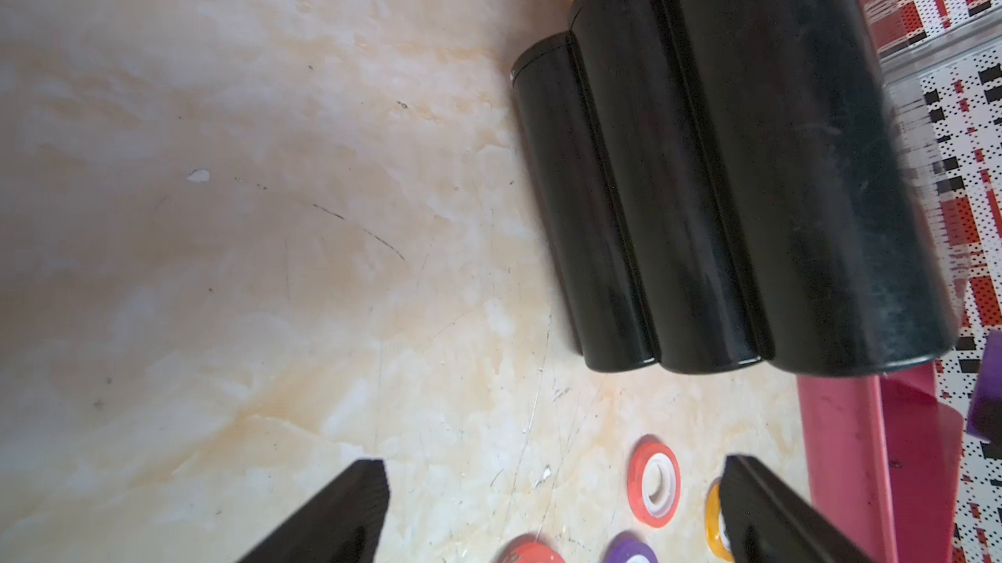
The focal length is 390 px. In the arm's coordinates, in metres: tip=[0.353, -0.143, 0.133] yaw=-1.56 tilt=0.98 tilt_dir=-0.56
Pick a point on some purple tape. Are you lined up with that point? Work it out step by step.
Purple tape: at (632, 552)
Where the gripper would land if it went straight down: (393, 434)
Offset right in the picture ≈ 0.163 m
Offset up in the picture ≈ -0.078 m
Picture right, in the arm's axes = (cos(yaw), sin(yaw)) = (cos(-1.56), sin(-1.56)) = (0.011, -1.000)
Picture up, in the arm's axes = (-sin(yaw), cos(yaw)) = (1.000, 0.011)
Move = offset right × picture right + offset up × picture up = 0.163 × (0.011, -1.000) + (-0.078) × (1.000, 0.011) = (-0.076, -0.164) m
Goal = tip + move = (0.353, -0.143) + (-0.076, -0.164) = (0.277, -0.307) m
Length of the move = √((-0.076)² + (-0.164)²) = 0.181 m
Lined up (within 0.02 m)? 0.181 ≥ 0.02, so no
